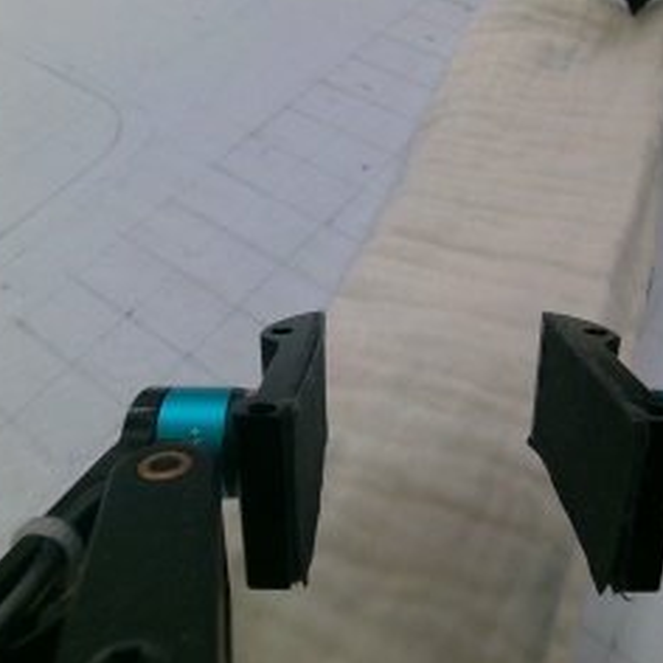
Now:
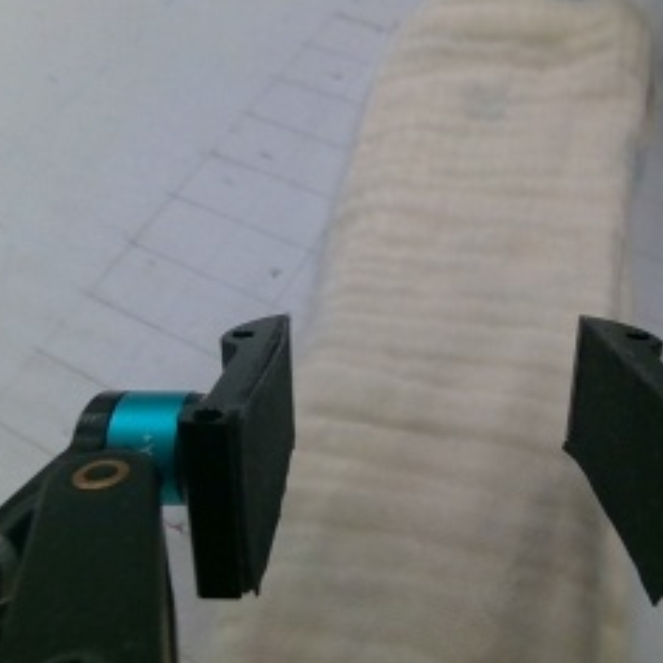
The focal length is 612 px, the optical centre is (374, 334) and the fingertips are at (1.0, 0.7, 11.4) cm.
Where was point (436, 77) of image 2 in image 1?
[517, 34]
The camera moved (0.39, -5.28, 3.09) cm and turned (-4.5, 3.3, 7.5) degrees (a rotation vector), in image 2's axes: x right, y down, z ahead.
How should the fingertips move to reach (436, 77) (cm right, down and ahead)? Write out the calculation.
In image 1: (517, 34)
Lens distortion: small
Without the rotation = (517, 34) rotated by (4.5, -3.3, -7.5) degrees = (441, -39)
Shift in y = -39 - 77 = -116 px
Pixels from centre = -39 - 334 = -373 px
Depth = (focal length * move down - pixels from centre * move ahead) / shift = (612 * (-5.28) - (-373) * 3.09) / (-116) = (-3231.36 - (-1152.57)) / (-116) = -2078.79 / (-116) = 17.9 cm
Right of the camera = (x - centre x) * depth / focal length = (436 - 374) * 17.9 / 612 = 1.8 cm
Down from the camera = (y - centre y) * depth / focal length = (77 - 334) * 17.9 / 612 = -7.5 cm
From the fingertips = (right, down, depth) - fingertips = (1.8, -7.5, 17.9) - (1.0, 0.7, 11.4) = (0.8, -8.2, 6.5) cm
Would closing now pinch that exact spot? no
